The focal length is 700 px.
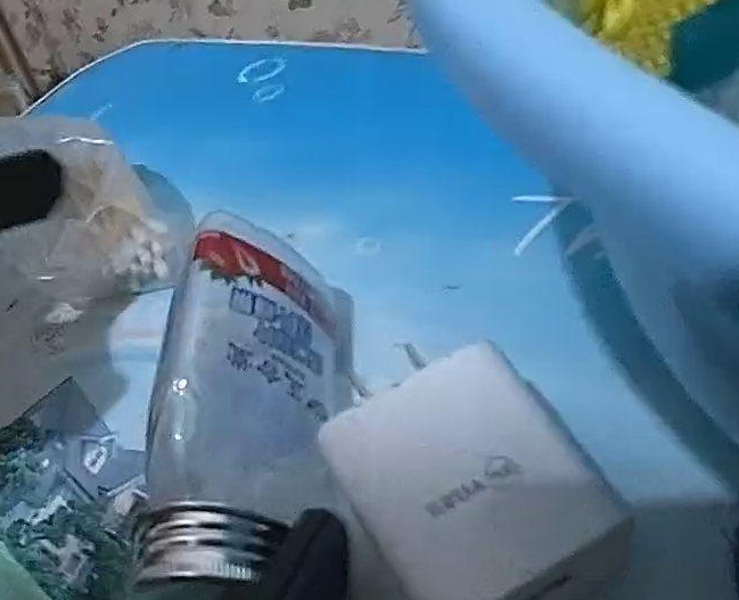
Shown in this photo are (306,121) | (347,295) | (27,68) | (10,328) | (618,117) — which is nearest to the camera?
(618,117)

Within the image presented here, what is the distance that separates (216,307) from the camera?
133 millimetres

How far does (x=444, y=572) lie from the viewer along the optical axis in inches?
3.96

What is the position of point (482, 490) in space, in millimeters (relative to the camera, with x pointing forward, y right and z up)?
(108, 17, -30)

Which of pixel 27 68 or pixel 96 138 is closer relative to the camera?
pixel 96 138

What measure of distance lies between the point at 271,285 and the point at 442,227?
0.211 ft

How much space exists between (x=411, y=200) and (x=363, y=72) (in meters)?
0.09

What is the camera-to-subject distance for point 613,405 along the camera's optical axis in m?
0.14

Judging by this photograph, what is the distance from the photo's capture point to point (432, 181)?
205 millimetres

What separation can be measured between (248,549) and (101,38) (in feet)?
4.49

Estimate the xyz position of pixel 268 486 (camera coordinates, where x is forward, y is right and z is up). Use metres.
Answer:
(0.117, -0.018, -0.031)

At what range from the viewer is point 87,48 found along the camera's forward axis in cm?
129.7

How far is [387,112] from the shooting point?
23.7 centimetres

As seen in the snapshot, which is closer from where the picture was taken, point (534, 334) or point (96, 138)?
point (534, 334)

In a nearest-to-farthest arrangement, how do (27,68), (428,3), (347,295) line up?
(428,3) → (347,295) → (27,68)

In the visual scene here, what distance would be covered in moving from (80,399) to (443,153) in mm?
130

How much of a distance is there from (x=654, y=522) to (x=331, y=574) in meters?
0.06

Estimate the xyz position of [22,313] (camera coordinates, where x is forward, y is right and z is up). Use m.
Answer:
(0.213, -0.117, -0.003)

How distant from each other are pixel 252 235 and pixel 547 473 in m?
0.08

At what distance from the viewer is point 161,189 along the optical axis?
23.9 cm

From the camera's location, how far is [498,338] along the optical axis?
0.16 metres

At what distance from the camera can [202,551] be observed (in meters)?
0.11

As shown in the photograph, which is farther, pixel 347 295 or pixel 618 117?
pixel 347 295
